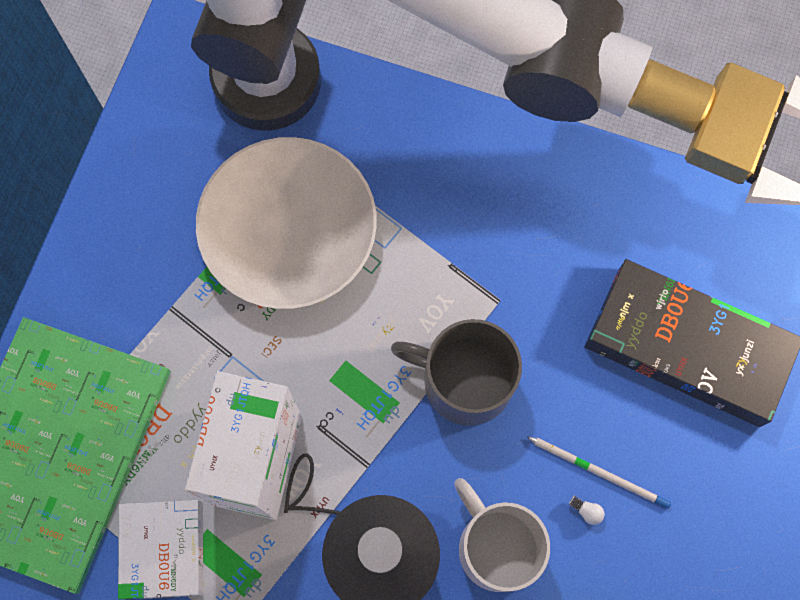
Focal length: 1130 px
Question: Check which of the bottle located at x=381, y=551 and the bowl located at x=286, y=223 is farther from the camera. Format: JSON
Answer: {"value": "bowl"}

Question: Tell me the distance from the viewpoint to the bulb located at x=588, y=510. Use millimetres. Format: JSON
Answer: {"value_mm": 1064}

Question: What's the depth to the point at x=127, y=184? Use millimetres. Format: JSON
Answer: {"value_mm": 1165}

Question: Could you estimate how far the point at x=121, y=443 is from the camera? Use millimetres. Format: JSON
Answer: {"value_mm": 1078}

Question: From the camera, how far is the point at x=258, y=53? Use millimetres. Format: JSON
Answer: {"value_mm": 1021}

